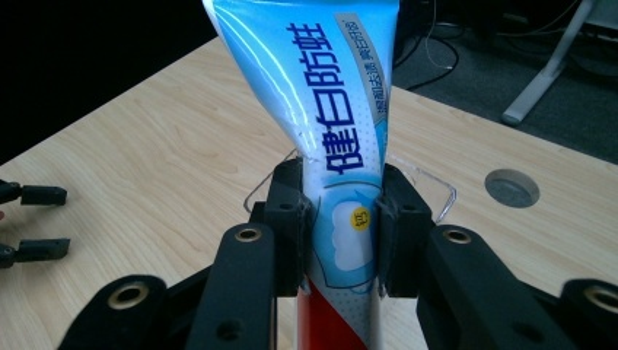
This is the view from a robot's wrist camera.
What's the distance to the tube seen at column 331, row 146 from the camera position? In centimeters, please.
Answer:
8.7
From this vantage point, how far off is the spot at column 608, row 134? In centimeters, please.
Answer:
112.9
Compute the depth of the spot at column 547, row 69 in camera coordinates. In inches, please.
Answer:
51.5
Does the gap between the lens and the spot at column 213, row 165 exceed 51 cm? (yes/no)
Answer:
no
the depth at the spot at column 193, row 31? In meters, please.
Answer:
0.765
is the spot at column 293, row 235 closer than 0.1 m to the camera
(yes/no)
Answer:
yes
